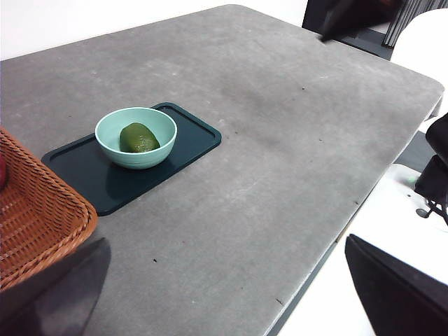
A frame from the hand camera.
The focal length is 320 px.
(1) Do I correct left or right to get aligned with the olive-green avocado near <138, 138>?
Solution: Left
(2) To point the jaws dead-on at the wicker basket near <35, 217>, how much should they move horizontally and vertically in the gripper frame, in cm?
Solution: Left: 25.2 cm; down: 13.3 cm
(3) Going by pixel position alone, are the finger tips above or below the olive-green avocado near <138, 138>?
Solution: Below
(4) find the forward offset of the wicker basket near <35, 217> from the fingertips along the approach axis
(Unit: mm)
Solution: 260 mm
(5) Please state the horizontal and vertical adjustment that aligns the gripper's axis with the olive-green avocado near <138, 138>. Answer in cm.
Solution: Left: 14.2 cm; down: 5.8 cm
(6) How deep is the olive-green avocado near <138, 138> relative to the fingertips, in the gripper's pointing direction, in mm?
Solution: 375 mm
